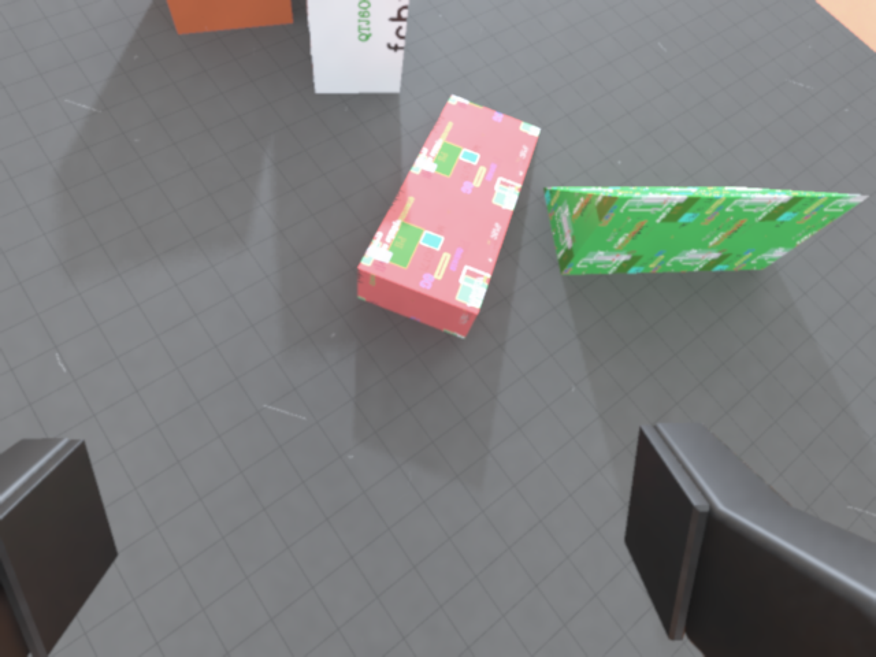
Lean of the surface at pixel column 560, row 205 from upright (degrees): 0
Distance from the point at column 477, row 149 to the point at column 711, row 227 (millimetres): 132
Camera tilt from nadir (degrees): 23
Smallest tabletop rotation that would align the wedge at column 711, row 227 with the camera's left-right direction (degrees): 6
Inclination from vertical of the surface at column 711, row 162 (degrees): 90
